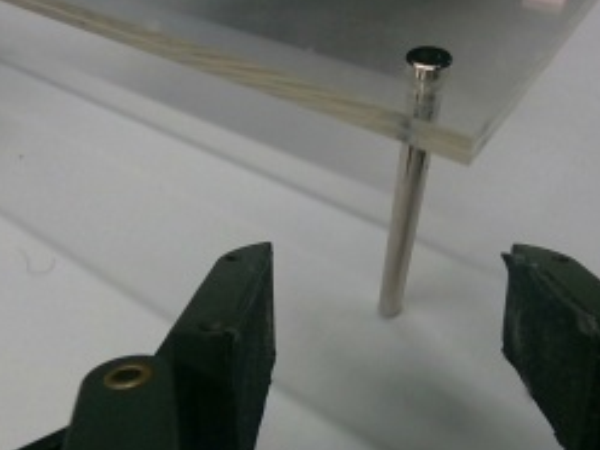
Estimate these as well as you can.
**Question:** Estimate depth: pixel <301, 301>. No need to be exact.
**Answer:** Depth: 143 millimetres.

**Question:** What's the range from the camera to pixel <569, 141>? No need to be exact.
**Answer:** Around 162 millimetres.

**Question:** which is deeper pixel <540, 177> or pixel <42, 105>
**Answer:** My answer is pixel <42, 105>.

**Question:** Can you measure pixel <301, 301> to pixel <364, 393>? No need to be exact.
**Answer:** Around 31 millimetres, point to point.

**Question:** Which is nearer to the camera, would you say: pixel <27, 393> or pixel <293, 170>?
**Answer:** Pretty sure it's pixel <27, 393>.

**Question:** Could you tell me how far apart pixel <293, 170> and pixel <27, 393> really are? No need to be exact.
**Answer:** Looks like 98 millimetres.

